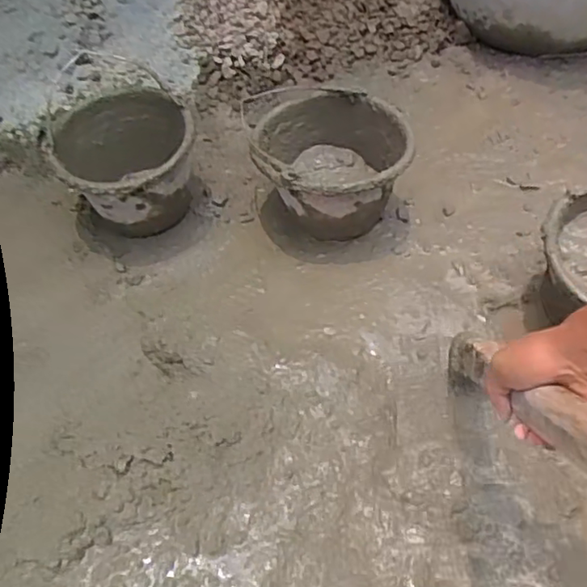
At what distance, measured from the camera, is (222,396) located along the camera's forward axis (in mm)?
844

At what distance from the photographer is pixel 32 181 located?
1199 mm

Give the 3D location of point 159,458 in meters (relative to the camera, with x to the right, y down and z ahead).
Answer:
(-0.166, 0.205, 0.778)

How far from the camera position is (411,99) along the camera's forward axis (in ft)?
4.45

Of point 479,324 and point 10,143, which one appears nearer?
point 479,324

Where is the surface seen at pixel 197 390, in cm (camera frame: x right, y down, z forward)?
(-13.0, 13.3, 85.5)

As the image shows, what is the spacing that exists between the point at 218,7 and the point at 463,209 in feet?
2.29

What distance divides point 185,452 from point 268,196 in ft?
1.74

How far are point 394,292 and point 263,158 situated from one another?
11.66 inches

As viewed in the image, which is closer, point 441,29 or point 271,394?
point 271,394

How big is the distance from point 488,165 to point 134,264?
2.239 feet

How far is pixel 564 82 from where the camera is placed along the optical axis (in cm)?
134.5

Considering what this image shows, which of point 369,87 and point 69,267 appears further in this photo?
point 369,87

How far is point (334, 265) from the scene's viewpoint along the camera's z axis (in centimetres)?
106.1

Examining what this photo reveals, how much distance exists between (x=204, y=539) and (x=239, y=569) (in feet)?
0.18

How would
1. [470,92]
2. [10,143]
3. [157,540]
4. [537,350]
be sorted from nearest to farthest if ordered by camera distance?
[537,350] < [157,540] < [10,143] < [470,92]

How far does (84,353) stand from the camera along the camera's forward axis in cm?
96.9

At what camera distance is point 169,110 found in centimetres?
105.8

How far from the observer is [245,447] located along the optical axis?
80.0cm

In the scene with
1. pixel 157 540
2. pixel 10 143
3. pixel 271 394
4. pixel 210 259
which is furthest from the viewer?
pixel 10 143

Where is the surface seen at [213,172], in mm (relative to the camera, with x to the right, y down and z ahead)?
(-150, -227, 1180)

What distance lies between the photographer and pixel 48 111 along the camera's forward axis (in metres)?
1.26

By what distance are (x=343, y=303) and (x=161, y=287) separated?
30.1 cm
